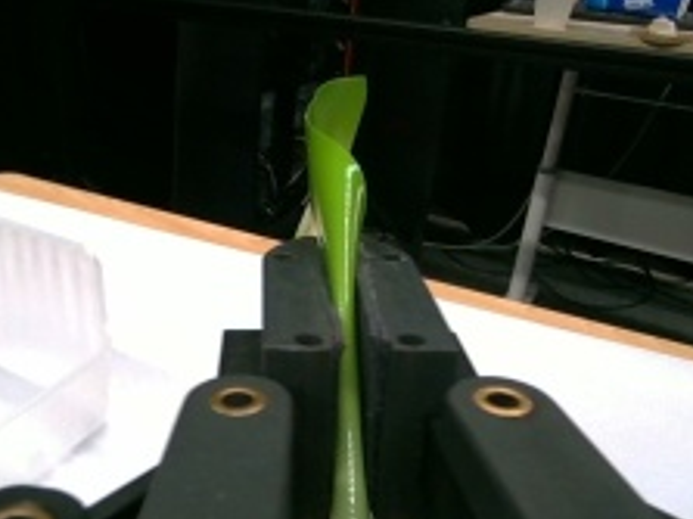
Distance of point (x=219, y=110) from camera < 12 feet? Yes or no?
yes
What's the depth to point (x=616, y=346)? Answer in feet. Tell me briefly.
Estimated at 1.5 feet.
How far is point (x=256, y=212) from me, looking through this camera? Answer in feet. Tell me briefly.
5.7 feet or so.
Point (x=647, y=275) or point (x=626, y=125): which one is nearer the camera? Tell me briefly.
Point (x=626, y=125), I think.
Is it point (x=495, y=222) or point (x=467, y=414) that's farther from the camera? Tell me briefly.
Probably point (x=495, y=222).
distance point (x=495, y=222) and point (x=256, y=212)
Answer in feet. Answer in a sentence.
It's about 2.4 feet.
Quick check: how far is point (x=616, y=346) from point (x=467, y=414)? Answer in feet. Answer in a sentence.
I'd say 1.4 feet.
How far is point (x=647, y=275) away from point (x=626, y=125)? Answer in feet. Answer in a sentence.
I'd say 1.5 feet.
